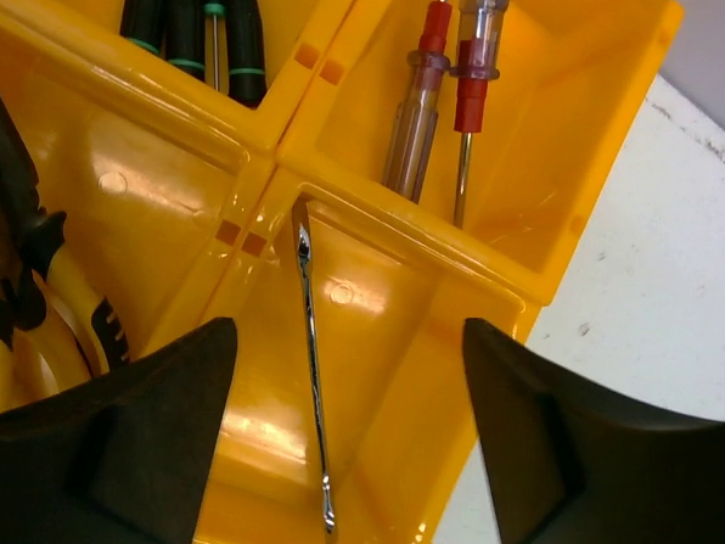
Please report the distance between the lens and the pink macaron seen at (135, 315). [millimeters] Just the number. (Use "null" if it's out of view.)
null

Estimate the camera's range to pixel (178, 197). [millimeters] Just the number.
221

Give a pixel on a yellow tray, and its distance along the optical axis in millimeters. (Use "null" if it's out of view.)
(583, 123), 207 millimeters

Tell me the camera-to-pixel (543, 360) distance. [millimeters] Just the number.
100

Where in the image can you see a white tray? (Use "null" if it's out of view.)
null

